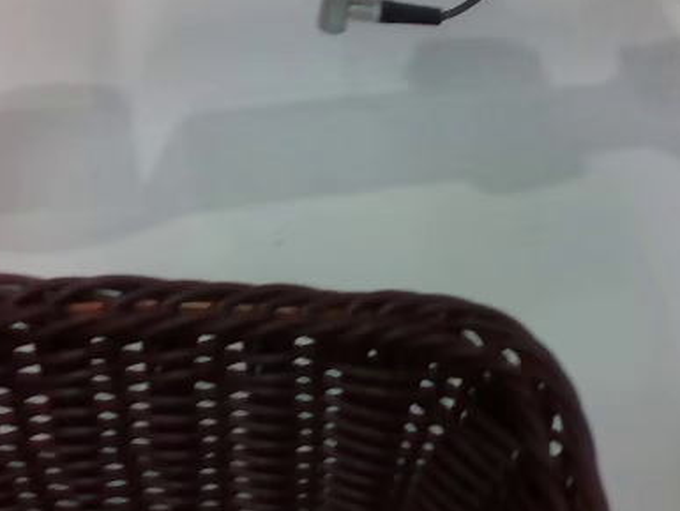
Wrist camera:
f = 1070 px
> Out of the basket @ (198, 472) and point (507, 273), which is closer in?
basket @ (198, 472)
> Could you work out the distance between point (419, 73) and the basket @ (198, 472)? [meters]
0.231
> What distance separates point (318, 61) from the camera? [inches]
18.1
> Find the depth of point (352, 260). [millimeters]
389
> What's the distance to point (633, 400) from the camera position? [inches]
14.0
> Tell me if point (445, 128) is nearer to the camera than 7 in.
No.
